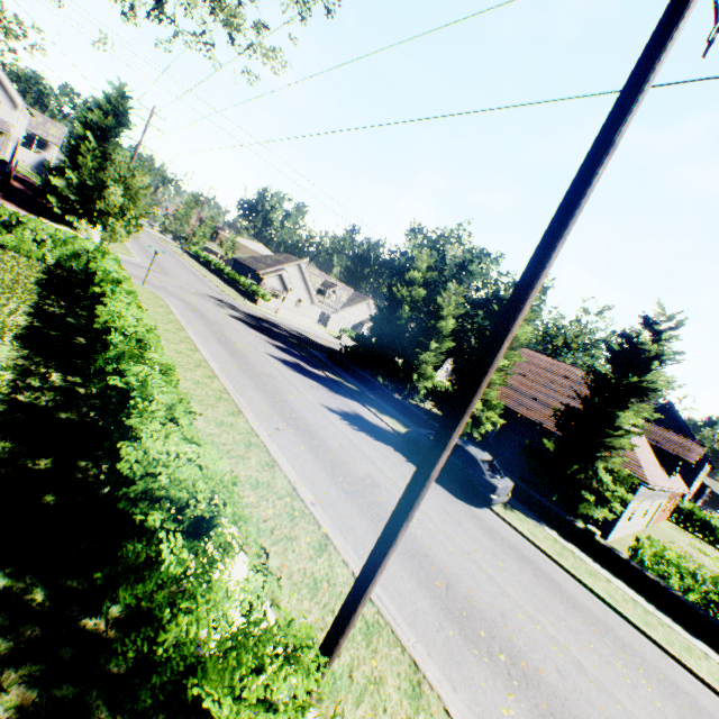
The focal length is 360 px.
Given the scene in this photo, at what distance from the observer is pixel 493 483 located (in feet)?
44.0

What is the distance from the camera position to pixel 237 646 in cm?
281

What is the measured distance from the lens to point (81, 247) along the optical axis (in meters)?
17.2

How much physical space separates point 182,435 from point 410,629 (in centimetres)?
513

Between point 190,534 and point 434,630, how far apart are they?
4777mm

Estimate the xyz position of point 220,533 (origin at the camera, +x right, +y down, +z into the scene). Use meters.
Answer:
(-1.86, 2.33, 4.82)

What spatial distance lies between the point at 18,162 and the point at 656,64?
238ft

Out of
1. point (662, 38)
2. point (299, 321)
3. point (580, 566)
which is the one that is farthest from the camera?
point (299, 321)

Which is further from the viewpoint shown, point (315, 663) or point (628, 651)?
point (628, 651)

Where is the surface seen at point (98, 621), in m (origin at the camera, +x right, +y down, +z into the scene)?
(-3.01, 3.02, 4.14)

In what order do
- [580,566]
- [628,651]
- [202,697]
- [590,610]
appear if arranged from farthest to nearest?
1. [580,566]
2. [590,610]
3. [628,651]
4. [202,697]

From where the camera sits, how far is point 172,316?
18.4 m

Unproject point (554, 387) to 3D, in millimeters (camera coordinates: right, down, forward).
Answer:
(12513, 1767, 23078)

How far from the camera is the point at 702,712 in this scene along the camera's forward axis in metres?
8.02

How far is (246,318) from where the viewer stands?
2947 centimetres

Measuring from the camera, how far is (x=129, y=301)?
11086 millimetres

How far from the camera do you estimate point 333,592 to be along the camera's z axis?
20.0 ft

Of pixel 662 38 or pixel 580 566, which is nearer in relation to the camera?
pixel 662 38

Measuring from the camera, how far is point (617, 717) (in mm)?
6629

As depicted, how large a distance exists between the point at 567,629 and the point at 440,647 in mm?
4533

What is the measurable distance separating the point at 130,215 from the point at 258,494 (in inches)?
760

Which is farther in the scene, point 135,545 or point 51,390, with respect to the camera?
point 51,390

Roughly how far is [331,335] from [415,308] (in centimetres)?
2542
